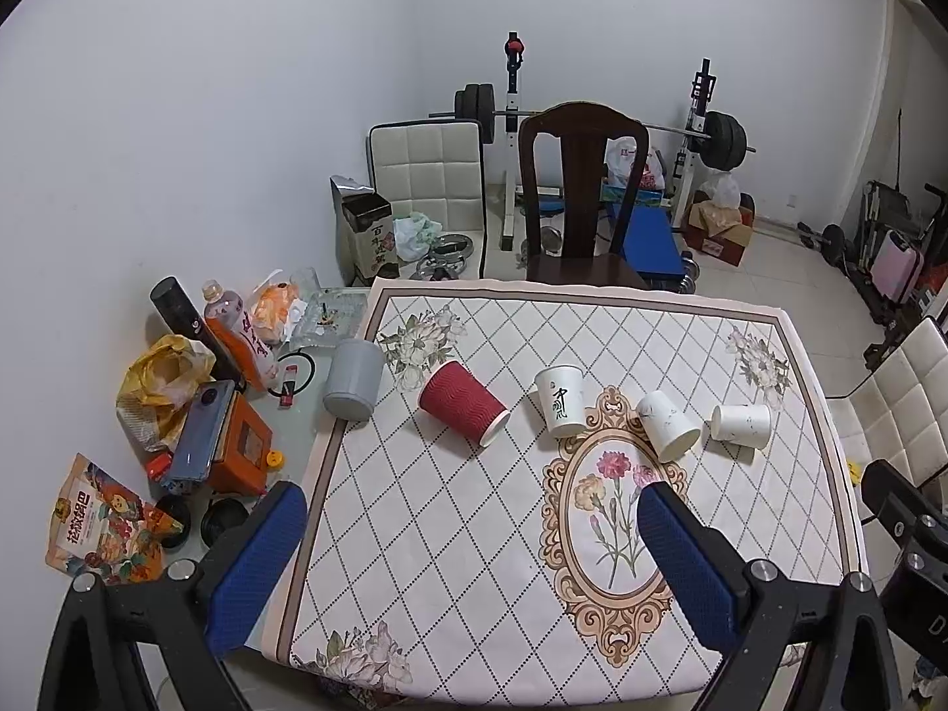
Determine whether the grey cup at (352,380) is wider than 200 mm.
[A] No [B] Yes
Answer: [A] No
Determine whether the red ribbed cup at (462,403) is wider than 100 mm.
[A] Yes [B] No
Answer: [B] No
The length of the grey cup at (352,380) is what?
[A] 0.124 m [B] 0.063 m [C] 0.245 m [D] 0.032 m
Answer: [A] 0.124 m
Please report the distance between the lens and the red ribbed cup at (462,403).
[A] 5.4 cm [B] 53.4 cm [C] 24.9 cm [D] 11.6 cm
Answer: [B] 53.4 cm
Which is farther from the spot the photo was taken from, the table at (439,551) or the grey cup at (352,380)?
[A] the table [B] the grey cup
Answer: [B] the grey cup
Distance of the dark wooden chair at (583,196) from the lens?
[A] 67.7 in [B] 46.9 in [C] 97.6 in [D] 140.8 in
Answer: [B] 46.9 in
